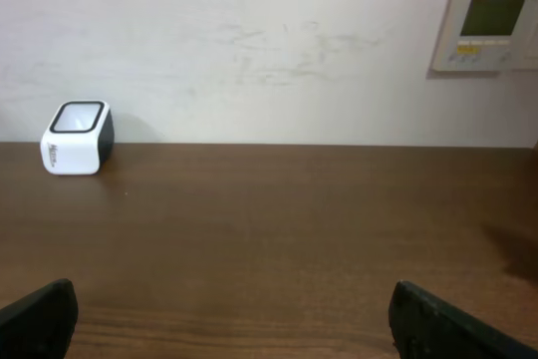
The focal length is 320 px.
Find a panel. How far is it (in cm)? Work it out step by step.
Pixel: (487, 29)
Endpoints: (465, 17), (517, 17)
Size in pixels = 517 − 465 = 52 px
True size ≈ 8.1 cm
Depth = focal length × true size / size in pixels = 320 × 8.1 / 52 = 49.8 cm
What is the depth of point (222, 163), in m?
0.562
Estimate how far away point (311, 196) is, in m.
0.463
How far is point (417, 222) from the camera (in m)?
0.410
